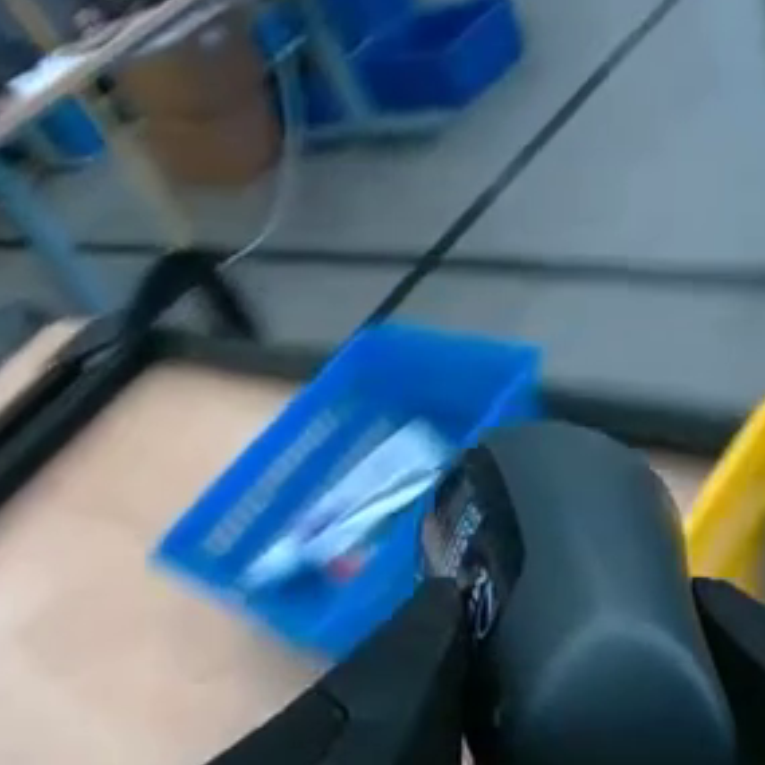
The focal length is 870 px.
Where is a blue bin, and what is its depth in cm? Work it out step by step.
Pixel: (444, 55)
Edge pixels: (375, 96), (515, 17)
Size in the image = sqrt((515 - 375)^2 + (96 - 17)^2) = 161 px
True size ≈ 56.7 cm
Distance = focal length * true size / size in the image = 870 * 56.7 / 161 = 306.4 cm
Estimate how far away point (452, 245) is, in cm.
236.1
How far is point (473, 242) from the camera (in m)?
2.329
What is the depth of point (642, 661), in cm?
7.7
